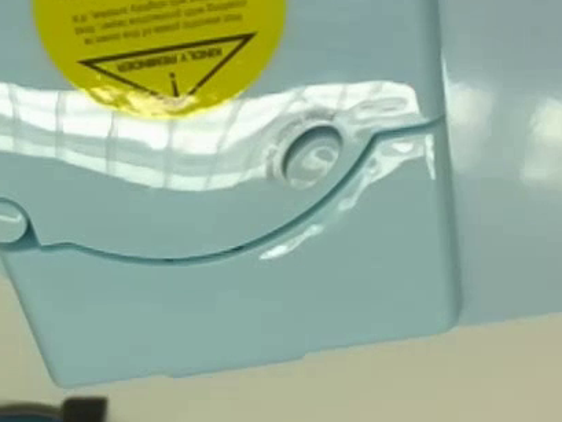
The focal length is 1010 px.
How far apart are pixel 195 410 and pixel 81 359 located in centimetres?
30.8

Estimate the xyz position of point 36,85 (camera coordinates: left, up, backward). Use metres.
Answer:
(0.067, 0.034, -0.272)

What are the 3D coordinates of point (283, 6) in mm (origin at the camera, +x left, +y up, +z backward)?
(0, 51, -263)

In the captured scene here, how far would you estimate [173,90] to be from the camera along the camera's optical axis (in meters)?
0.27

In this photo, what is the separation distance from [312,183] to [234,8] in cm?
5.7

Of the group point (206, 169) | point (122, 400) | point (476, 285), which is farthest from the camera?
point (122, 400)

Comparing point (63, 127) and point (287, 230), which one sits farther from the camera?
point (287, 230)

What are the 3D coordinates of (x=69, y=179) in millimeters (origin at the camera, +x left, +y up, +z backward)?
(61, 9, -288)

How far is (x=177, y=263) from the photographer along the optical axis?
307 mm

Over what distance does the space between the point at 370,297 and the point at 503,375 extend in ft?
1.06

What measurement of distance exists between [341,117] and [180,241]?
0.06 metres

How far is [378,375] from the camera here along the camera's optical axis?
0.61 meters

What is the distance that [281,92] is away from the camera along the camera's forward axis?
0.28 meters

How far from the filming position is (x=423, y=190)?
0.977ft

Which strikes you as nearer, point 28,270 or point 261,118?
point 261,118

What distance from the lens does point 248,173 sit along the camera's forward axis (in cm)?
28.9

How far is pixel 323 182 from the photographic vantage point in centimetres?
29.2

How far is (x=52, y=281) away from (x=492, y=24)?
14.7 cm

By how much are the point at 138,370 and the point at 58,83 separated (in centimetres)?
10.8

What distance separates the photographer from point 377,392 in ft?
2.04

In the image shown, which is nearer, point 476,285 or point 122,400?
point 476,285

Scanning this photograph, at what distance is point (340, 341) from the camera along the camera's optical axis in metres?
0.33

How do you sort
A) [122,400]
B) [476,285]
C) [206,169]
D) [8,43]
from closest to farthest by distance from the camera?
[8,43] → [206,169] → [476,285] → [122,400]
